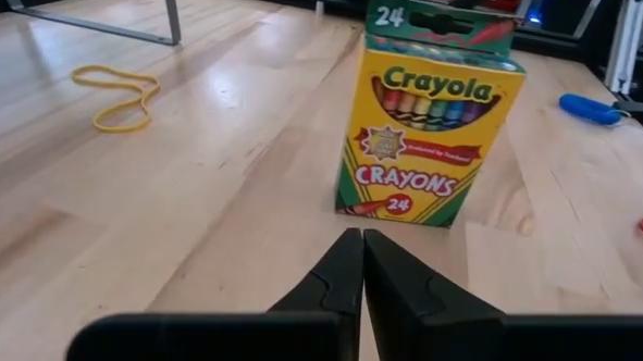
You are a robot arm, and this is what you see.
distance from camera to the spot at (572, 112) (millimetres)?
365 mm
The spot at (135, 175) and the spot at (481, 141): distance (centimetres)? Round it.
20 cm
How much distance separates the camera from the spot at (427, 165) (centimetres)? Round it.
18 cm
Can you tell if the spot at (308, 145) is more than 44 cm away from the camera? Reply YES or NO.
NO
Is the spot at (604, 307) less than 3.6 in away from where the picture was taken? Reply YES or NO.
NO
